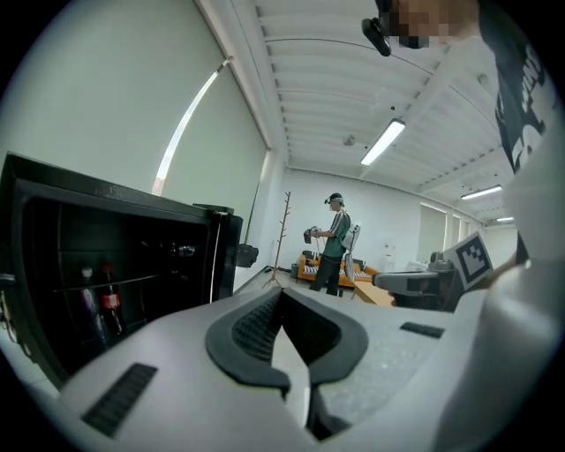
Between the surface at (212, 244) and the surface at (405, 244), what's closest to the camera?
the surface at (212, 244)
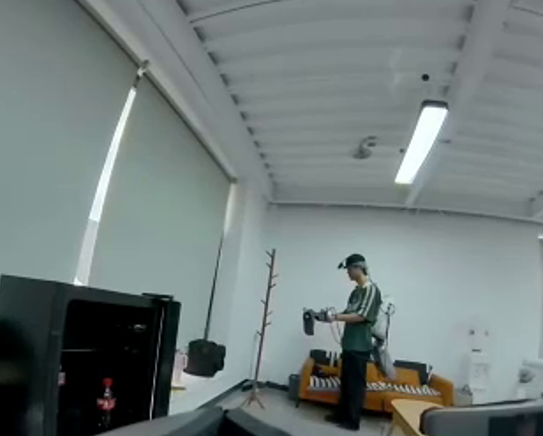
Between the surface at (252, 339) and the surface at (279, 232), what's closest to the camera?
the surface at (252, 339)
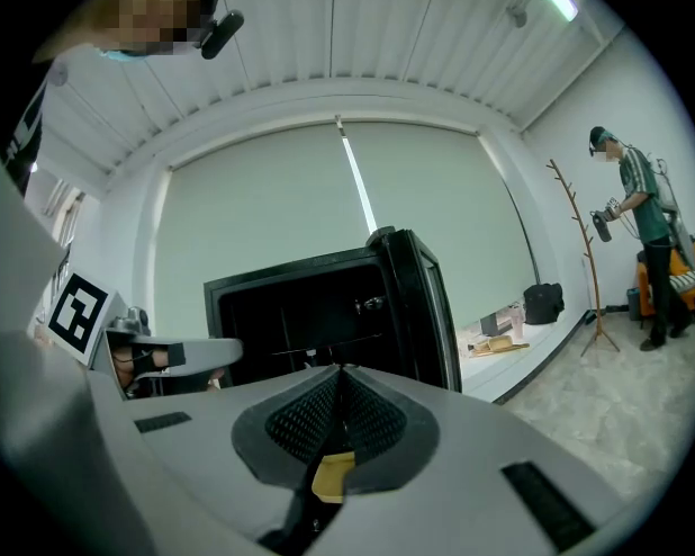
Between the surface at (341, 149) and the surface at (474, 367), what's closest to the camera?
the surface at (474, 367)
